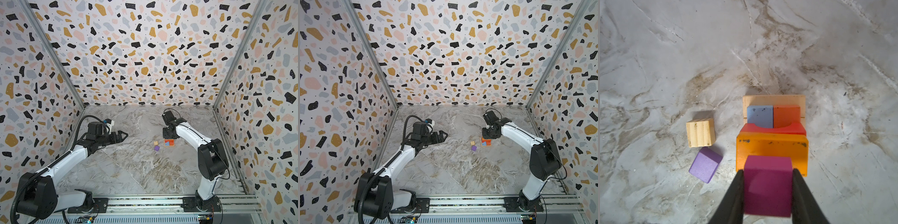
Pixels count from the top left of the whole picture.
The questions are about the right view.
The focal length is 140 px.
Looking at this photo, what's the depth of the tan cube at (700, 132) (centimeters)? 17.7 centimeters
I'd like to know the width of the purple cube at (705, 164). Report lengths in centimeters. 2.9 centimeters
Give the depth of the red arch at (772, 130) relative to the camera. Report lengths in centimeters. 13.2 centimeters
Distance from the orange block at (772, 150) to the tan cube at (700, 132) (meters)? 0.108 meters
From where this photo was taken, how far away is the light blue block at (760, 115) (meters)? 0.157 meters
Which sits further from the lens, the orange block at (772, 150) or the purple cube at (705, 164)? the purple cube
